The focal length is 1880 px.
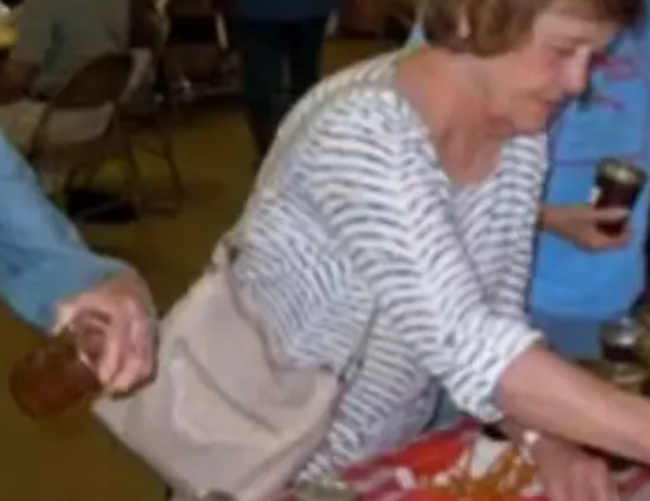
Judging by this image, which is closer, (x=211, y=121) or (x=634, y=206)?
(x=634, y=206)

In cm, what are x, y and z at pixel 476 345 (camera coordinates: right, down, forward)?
(15, 10, 191)

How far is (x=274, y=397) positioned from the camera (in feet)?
7.02

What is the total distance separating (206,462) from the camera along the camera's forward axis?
7.02 ft

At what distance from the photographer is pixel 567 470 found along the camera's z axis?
6.75 ft

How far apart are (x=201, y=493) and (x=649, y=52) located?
3.86ft

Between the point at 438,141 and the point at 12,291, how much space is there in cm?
54

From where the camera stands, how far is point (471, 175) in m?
2.15

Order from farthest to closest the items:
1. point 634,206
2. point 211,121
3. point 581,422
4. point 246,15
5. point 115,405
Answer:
point 211,121 > point 246,15 > point 634,206 > point 115,405 > point 581,422

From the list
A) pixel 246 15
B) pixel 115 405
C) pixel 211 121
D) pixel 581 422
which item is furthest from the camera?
pixel 211 121

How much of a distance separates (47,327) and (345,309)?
1.14ft

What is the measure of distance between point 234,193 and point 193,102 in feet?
6.24

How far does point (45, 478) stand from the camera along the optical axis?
4649mm

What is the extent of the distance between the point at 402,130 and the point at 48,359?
1.47 ft

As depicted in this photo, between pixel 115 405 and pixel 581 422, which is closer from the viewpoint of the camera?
pixel 581 422

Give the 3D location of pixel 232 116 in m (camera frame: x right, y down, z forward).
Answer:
(-0.46, -0.66, 9.40)

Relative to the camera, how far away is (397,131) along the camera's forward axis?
1988 mm

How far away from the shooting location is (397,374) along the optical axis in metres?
2.27

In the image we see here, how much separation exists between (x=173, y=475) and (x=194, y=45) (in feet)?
25.1

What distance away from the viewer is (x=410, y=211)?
1.96m

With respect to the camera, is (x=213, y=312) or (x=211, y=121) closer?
(x=213, y=312)

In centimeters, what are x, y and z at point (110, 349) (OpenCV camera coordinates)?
(-23, 10, 200)

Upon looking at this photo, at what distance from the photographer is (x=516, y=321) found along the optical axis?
6.67 ft
